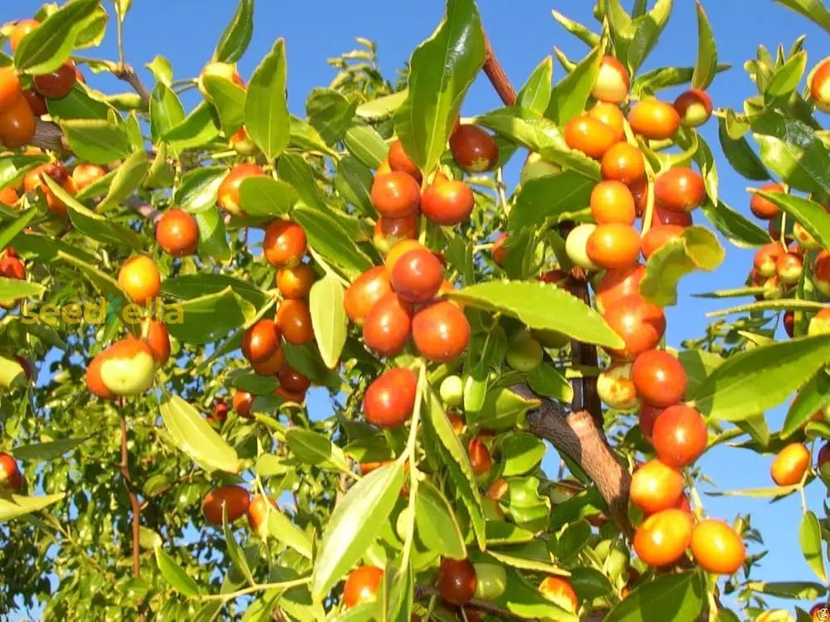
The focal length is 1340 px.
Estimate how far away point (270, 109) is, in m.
0.52
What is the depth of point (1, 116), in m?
0.55
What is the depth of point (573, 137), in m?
0.53
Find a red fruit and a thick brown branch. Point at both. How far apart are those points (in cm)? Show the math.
Red fruit: pixel (680, 435), depth ~ 47.8 cm
Thick brown branch: pixel (584, 451), depth ~ 56.5 cm
Gap in the image plane ~ 2.7 cm
Depth gap = 56.5 - 47.8 = 8.7 cm
Distance = sqrt(gap in the image plane**2 + depth gap**2) = sqrt(2.7**2 + 8.7**2) = 9.1 cm
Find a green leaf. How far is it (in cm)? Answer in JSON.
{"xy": [542, 309], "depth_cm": 46.0}
